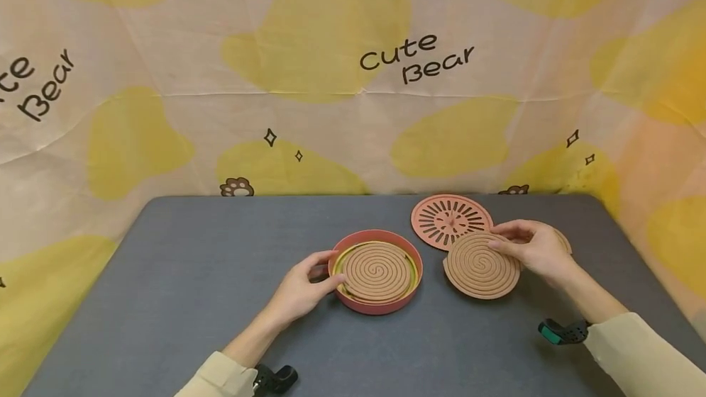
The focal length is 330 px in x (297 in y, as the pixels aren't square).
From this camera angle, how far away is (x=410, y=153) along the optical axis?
27.34 inches

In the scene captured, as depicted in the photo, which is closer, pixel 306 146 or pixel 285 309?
pixel 285 309

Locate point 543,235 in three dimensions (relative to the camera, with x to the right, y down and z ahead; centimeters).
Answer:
(28.3, 6.2, 49.5)

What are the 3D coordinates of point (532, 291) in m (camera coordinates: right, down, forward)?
(0.305, 0.176, 0.570)

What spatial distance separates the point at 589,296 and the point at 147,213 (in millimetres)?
816

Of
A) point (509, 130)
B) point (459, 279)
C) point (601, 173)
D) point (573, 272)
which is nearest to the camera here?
point (573, 272)

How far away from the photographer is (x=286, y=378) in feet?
1.513

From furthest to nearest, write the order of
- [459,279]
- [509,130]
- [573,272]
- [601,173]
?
1. [601,173]
2. [509,130]
3. [459,279]
4. [573,272]

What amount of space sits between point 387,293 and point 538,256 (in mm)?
240

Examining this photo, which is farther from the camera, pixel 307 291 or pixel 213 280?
pixel 213 280

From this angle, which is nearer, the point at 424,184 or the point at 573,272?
the point at 573,272

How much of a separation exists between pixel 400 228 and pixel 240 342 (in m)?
0.372

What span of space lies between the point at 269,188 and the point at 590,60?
0.681m

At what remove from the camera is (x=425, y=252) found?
64.8 cm

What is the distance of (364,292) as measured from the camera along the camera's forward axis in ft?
1.858

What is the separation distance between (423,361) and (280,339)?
0.223 m

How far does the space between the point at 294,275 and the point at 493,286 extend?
317 mm

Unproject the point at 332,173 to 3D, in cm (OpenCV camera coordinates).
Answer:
(-4.4, -6.1, 73.1)

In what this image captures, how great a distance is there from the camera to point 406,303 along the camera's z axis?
564 mm

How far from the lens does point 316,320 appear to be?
0.560 metres

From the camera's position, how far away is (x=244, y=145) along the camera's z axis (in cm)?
68.1

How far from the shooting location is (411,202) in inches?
30.54

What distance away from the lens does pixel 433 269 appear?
614mm
